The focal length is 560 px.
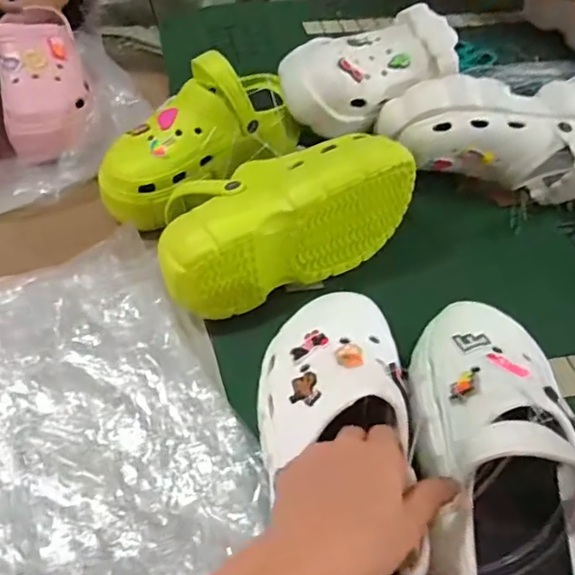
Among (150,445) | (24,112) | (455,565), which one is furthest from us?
(24,112)

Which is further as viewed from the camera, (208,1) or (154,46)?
(208,1)

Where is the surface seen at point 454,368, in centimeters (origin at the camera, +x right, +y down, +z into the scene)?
(12.2, 5.9, 41.6)

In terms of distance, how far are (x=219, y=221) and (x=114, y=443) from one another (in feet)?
0.664

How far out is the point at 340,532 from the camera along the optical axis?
0.276 meters

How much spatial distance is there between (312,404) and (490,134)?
40.2cm

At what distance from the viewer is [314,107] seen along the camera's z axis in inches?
24.07

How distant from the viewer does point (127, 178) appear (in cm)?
57.7

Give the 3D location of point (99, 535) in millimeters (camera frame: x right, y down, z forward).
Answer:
(-138, 181, 403)

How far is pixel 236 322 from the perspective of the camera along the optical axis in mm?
542

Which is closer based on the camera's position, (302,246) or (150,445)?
(150,445)

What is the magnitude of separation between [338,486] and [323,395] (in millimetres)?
88

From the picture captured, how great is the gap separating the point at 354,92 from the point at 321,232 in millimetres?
184

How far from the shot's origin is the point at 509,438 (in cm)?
33.8

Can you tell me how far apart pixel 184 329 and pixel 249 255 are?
99 millimetres

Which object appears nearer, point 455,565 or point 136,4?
point 455,565

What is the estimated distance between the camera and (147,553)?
39.9 centimetres

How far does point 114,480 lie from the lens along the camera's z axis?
16.93 inches

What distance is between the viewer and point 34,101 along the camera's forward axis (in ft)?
2.082

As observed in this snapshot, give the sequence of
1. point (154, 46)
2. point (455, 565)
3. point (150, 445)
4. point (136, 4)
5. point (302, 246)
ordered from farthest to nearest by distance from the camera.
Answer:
point (136, 4) → point (154, 46) → point (302, 246) → point (150, 445) → point (455, 565)

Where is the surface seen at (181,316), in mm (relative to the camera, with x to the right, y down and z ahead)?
(-102, 27, 533)

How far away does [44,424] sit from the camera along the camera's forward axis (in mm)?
450

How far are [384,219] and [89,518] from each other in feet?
1.219
